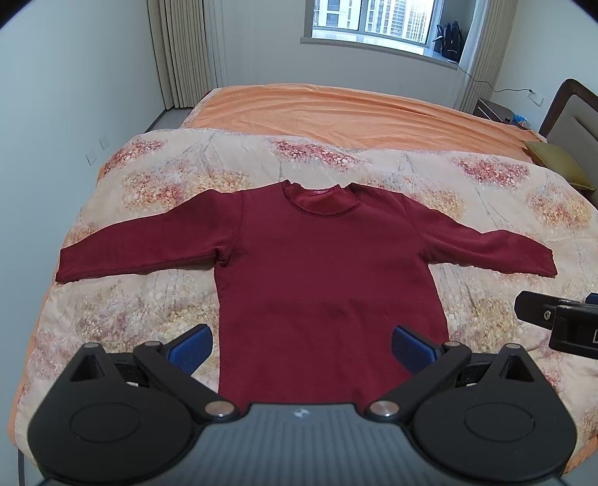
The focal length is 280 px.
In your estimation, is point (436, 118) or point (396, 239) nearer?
point (396, 239)

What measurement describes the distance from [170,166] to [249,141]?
208 millimetres

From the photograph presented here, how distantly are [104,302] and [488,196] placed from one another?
0.951 meters

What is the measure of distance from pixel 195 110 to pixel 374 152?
838 millimetres

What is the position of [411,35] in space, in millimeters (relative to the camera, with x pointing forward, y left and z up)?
(2377, -1240, 2366)

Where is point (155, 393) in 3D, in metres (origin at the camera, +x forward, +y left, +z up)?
(0.059, 0.038, -0.038)

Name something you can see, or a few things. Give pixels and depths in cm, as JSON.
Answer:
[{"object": "floral quilt", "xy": [148, 178], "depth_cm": 58.1}]

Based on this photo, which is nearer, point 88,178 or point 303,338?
point 303,338

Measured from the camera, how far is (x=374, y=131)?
3.472 feet

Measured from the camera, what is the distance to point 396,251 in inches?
20.51

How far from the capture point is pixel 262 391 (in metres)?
0.369

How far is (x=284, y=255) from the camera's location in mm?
516

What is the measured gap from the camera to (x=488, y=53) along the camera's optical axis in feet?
5.637

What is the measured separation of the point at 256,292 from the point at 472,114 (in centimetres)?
277.8

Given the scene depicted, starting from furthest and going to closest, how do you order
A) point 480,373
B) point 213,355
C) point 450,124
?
point 450,124, point 213,355, point 480,373

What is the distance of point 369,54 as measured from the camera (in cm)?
205.8

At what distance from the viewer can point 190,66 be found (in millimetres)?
1975

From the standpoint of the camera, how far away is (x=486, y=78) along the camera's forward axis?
1.913 m
